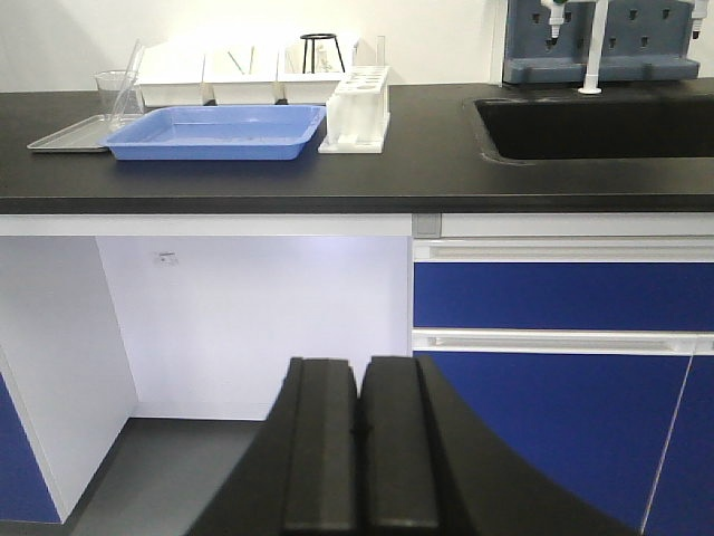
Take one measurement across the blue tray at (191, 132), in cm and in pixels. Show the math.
Real span ≈ 32.5 cm
Edges: (115, 132), (314, 132)
Span in pixels = 314 − 115 = 199 px
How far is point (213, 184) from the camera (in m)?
0.744
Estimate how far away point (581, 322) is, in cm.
76.3
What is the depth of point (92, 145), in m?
0.931
